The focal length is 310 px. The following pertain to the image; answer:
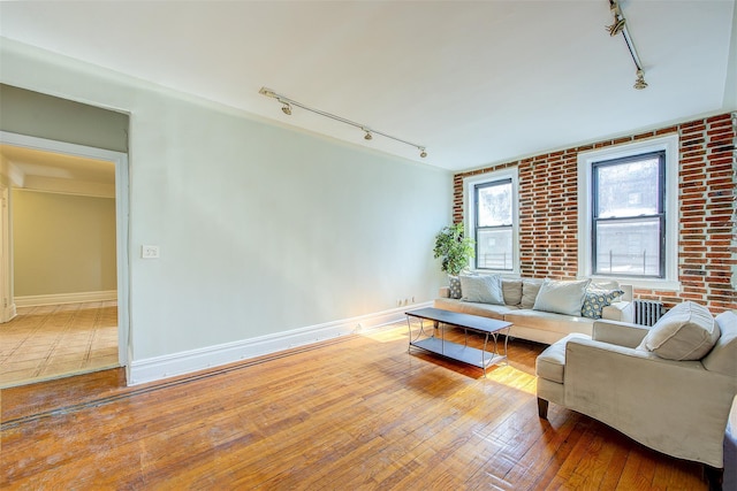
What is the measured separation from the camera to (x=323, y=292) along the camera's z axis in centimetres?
390

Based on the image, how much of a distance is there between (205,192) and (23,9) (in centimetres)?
154

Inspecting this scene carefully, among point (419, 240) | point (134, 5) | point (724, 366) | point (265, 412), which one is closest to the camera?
point (724, 366)

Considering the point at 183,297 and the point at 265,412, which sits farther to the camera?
the point at 183,297

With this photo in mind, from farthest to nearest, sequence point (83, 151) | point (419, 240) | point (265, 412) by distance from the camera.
point (419, 240), point (83, 151), point (265, 412)

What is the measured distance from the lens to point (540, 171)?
455cm

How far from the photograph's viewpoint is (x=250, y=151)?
3.28 metres

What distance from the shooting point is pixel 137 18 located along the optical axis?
6.25 ft

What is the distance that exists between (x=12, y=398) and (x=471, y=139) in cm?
517

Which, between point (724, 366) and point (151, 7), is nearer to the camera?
point (724, 366)

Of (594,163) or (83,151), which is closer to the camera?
(83,151)

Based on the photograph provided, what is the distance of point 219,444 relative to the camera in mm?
1887

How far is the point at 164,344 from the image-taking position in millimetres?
2779

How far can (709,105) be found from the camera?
9.97 ft

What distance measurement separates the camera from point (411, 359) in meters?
3.27

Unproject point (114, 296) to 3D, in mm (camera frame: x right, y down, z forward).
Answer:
(-5669, 1131, 6824)

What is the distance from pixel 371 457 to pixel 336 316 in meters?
2.34

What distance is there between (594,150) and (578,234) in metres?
1.11

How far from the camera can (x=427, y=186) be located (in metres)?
5.30

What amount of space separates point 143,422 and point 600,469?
2.85 metres

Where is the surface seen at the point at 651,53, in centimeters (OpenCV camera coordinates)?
(206, -140, 222)

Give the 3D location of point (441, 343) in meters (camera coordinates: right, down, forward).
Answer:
(0.84, 1.12, 3.50)

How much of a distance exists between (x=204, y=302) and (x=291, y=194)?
1.49 metres
